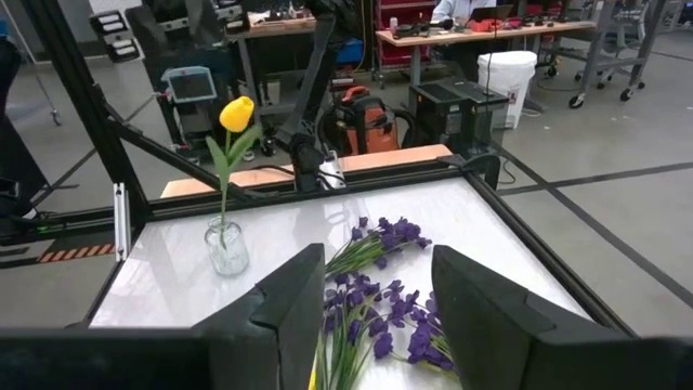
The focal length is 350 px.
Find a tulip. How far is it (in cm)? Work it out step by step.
Location: (235, 114)
Endpoints: (225, 127), (252, 100)
Apparent size = sqrt((252 - 225)**2 + (127 - 100)**2) = 38 px
Real size ~ 4.5 cm
Depth = focal length * real size / apparent size = 350 * 4.5 / 38 = 41.4 cm
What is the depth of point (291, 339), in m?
0.064
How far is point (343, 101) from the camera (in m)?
2.264
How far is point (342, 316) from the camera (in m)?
0.491
